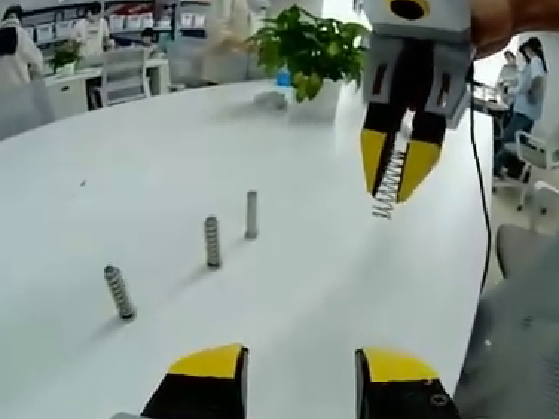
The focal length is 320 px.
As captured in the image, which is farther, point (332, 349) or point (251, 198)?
point (251, 198)

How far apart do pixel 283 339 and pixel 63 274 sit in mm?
252

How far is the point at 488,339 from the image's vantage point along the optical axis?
24.1 cm

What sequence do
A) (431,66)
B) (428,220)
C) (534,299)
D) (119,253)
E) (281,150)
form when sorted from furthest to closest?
(281,150) > (428,220) > (119,253) > (534,299) > (431,66)

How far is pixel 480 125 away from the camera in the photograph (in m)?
1.162

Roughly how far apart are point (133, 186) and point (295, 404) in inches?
16.11

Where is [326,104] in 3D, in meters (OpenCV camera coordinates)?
(0.129, -0.298, 0.851)

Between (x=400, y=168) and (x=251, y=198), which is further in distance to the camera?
(x=251, y=198)

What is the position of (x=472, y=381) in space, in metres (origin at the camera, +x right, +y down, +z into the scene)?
(0.171, 0.159, 0.216)

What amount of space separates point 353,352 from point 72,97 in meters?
2.954

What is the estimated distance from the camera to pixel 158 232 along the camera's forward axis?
37.2 cm

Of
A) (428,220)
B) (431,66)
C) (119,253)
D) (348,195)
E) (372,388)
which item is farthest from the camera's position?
(348,195)

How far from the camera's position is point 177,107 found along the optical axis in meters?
0.962

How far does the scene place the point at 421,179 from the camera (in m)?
0.200

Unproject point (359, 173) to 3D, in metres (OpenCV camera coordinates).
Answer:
(0.146, -0.067, 0.565)

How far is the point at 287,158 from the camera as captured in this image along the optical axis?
0.605 m

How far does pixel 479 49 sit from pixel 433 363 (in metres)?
0.275

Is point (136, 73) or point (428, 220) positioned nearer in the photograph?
point (428, 220)

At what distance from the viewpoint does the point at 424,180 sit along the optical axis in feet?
1.827

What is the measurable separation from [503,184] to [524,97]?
2.904 feet

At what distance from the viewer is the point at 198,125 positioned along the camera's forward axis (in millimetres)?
777

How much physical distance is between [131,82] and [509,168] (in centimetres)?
385.3

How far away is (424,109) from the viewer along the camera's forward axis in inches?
7.69
